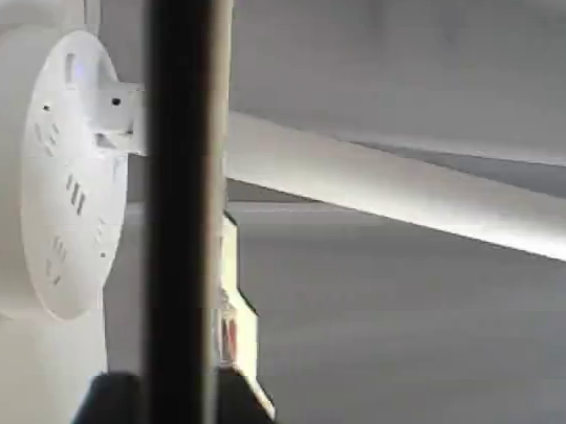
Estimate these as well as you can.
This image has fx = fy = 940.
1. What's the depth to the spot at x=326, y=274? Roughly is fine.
Approximately 5 feet.
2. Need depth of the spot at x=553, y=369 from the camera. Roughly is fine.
Its depth is about 5 feet.
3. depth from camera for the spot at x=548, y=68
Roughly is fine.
Maybe 4 feet.
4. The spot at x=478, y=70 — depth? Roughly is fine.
4 feet from the camera.
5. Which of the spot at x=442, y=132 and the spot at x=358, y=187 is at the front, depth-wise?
Closer: the spot at x=358, y=187
